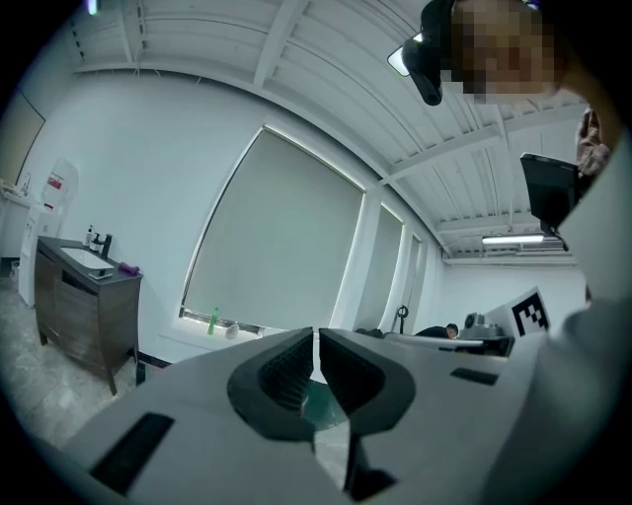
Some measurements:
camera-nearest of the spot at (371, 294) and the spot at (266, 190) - The spot at (266, 190).
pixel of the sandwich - Not in frame.
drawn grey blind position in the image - (276, 236)
